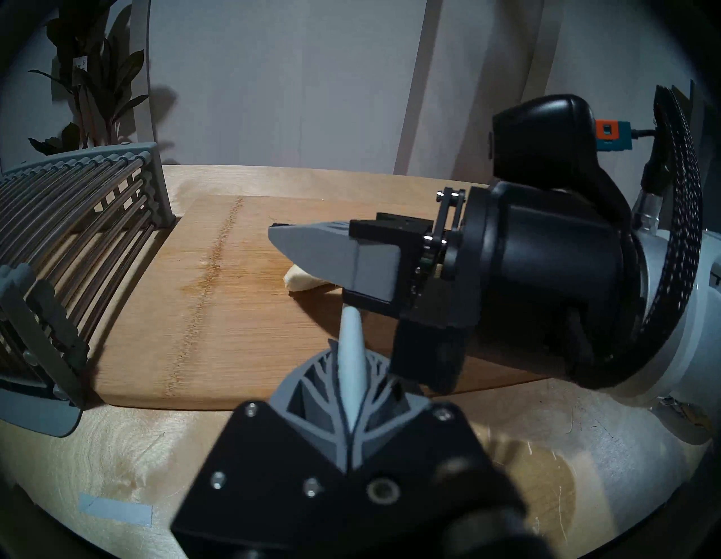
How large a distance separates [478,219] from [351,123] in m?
1.41

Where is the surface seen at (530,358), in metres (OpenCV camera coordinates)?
(0.072, 0.033, 0.104)

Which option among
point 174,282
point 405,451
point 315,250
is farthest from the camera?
point 174,282

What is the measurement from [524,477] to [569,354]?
11.4cm

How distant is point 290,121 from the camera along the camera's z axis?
1383 mm

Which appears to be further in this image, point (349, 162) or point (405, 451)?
point (349, 162)

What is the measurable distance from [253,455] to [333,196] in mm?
384

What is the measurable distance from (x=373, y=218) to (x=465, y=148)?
165.6 cm

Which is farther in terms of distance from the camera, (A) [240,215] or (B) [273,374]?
(A) [240,215]

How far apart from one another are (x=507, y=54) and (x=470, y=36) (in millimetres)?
263

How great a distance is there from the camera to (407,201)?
0.43 meters

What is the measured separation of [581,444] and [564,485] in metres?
0.04

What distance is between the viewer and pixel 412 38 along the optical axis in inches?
42.56

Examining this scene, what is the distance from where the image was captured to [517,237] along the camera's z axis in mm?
93

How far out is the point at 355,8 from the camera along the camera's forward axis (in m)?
0.98

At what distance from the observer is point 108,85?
2.881 feet

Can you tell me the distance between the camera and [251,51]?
114.5cm

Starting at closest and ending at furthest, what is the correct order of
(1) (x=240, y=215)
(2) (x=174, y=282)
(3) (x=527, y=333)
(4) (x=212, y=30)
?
(3) (x=527, y=333), (2) (x=174, y=282), (1) (x=240, y=215), (4) (x=212, y=30)

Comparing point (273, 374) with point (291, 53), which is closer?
point (273, 374)

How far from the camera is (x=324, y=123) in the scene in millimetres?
1287

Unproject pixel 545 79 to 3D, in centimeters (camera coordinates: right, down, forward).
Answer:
(107.2, -110.0, 125.7)

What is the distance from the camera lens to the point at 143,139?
1168 mm

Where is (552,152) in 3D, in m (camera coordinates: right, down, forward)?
(0.075, -0.047, 0.091)
